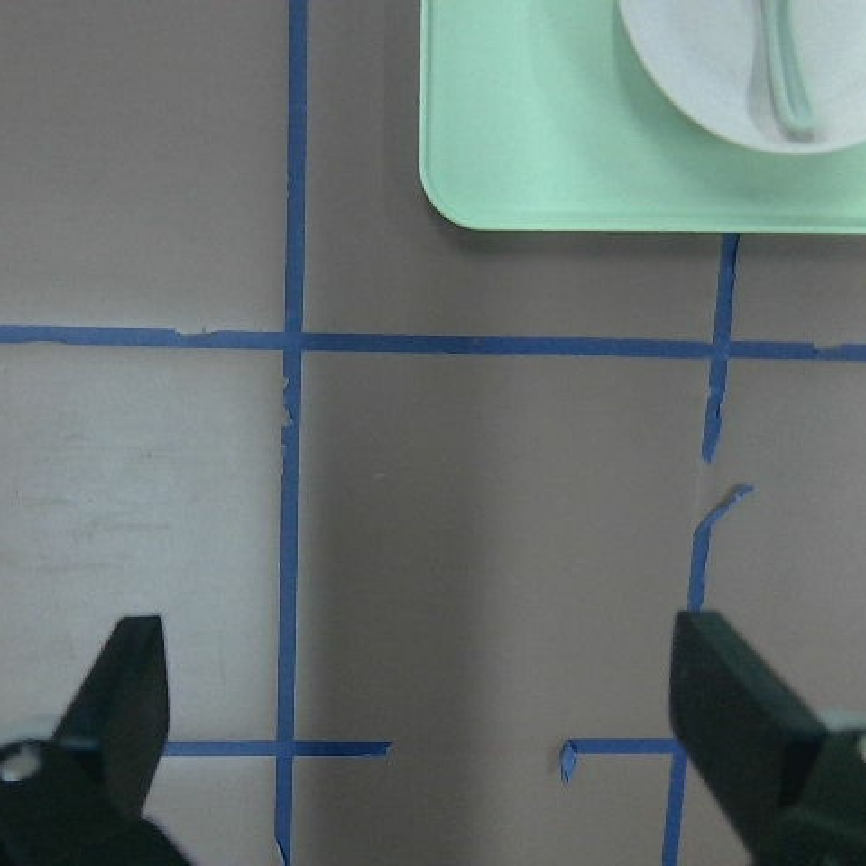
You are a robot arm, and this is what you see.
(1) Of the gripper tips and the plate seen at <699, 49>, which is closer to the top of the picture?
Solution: the plate seen at <699, 49>
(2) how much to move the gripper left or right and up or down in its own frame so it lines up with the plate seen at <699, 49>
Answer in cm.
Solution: 15.8 right, 17.3 up
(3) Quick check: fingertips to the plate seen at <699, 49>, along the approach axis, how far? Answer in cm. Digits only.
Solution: 32.0
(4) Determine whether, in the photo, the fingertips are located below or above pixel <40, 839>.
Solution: above
